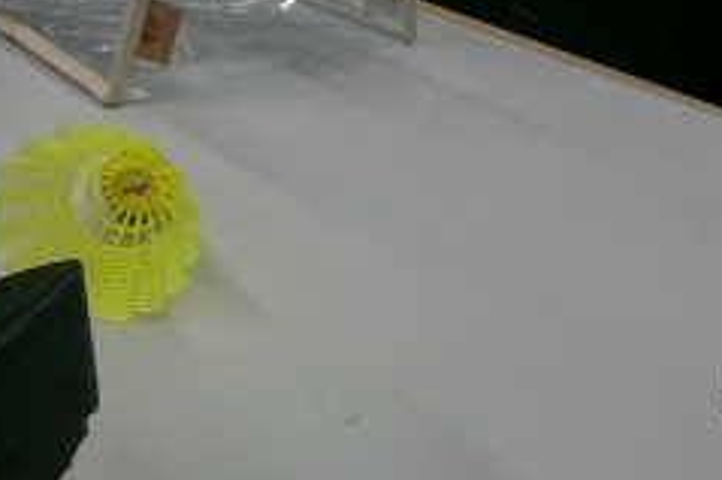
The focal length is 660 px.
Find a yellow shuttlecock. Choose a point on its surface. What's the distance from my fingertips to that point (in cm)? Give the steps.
Where the fingertips would meet: at (407, 281), depth ≈ 11.2 cm
Yellow shuttlecock: at (92, 206), depth ≈ 24.0 cm
Forward = object depth - fingertip depth = 24.0 - 11.2 = 12.8 cm
Right of the fingertips ≈ -10.5 cm
Down from the fingertips ≈ -2.0 cm
Distance = √(forward² + right² + down²) = √(12.8² + (-10.5)² + (-2.0)²) = 16.7 cm
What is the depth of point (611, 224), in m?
0.311
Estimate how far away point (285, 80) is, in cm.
40.7
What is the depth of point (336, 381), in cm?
20.8
